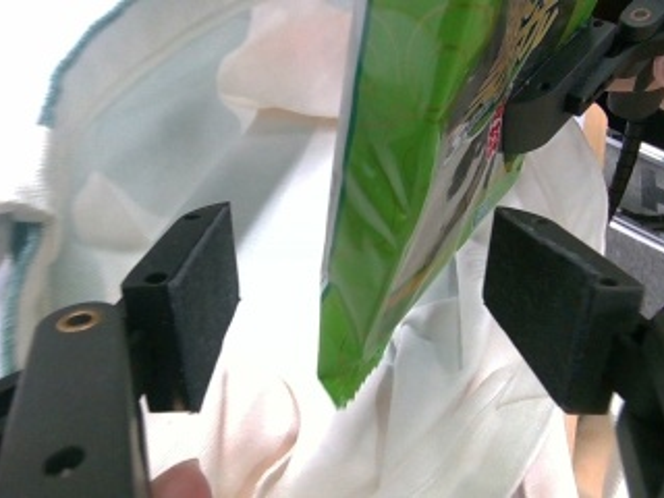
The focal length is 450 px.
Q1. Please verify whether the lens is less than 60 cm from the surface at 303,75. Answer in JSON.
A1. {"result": true}

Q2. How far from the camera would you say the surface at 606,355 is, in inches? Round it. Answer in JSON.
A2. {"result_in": 3}

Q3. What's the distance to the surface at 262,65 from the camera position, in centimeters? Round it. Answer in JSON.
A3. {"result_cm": 26}

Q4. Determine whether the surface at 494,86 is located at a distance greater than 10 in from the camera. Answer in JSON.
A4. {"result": false}

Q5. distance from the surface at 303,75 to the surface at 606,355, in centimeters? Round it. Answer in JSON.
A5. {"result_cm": 24}

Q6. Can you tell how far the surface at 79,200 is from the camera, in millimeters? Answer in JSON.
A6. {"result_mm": 150}

